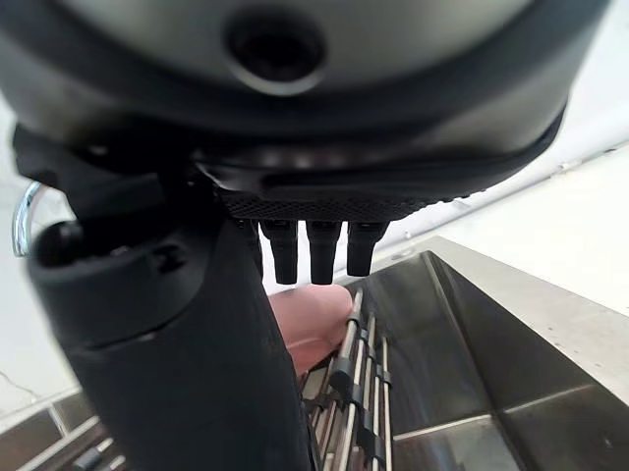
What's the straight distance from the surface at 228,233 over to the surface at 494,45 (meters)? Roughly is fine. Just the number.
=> 0.05
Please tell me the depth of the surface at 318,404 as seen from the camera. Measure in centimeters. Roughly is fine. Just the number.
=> 11
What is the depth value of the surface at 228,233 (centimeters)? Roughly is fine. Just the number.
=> 6
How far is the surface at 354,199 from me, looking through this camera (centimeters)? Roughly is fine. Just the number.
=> 7
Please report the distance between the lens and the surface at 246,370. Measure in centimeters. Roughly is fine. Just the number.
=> 6
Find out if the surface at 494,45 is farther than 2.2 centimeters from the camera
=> yes
